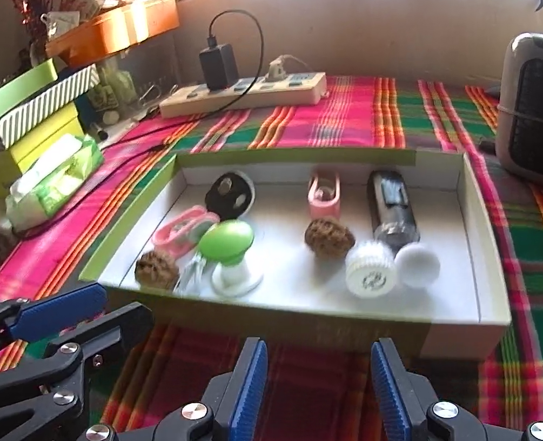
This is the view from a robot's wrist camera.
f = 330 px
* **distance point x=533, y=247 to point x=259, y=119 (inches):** 13
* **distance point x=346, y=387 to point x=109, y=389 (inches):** 5
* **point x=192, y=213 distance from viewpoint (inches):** 10
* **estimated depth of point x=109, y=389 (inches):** 6
